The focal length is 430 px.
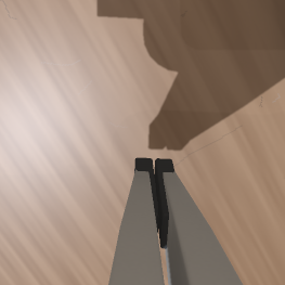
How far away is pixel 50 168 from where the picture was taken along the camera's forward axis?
166 millimetres

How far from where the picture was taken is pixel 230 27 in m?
0.15

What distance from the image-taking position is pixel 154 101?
0.16 m

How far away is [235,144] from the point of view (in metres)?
0.16

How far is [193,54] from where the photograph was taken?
0.15 meters

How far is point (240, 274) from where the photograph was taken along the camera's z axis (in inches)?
7.33

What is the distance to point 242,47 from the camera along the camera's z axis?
0.487 ft
